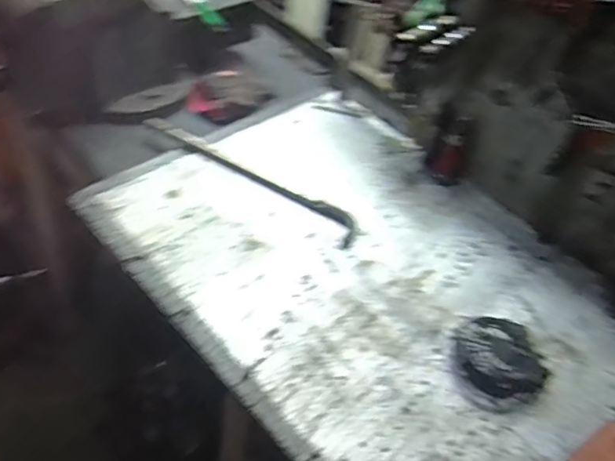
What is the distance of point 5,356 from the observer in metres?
1.58

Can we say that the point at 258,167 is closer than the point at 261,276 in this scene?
No

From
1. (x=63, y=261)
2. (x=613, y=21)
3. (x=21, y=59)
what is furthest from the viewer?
(x=63, y=261)

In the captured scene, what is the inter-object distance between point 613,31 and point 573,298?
394 mm

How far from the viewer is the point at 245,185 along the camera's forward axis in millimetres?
1005

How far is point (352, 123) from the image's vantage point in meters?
1.17

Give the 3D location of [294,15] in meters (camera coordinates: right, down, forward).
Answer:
(-0.037, -0.607, 1.627)

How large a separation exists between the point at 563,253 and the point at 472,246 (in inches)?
6.09

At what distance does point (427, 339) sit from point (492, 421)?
0.451ft

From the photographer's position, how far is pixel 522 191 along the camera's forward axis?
1.00 m

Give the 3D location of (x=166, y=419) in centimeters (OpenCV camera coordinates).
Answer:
(-32.5, 43.7, 132.6)

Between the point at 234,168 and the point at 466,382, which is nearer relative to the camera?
the point at 466,382

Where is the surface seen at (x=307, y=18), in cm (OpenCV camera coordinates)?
(-0.1, -56.5, 153.8)

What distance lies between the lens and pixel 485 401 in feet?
2.49

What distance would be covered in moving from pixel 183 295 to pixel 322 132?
453 mm

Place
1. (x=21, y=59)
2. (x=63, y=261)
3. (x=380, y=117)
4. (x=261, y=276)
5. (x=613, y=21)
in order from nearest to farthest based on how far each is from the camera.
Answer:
(x=613, y=21) → (x=261, y=276) → (x=21, y=59) → (x=380, y=117) → (x=63, y=261)

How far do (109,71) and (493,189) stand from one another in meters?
0.72

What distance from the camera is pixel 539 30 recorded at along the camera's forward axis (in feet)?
2.68

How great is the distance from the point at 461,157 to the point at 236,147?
40.3 centimetres

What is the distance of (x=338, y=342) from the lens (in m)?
0.80

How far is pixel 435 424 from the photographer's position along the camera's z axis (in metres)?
0.73

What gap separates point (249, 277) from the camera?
0.86m

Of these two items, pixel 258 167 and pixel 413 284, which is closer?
pixel 413 284
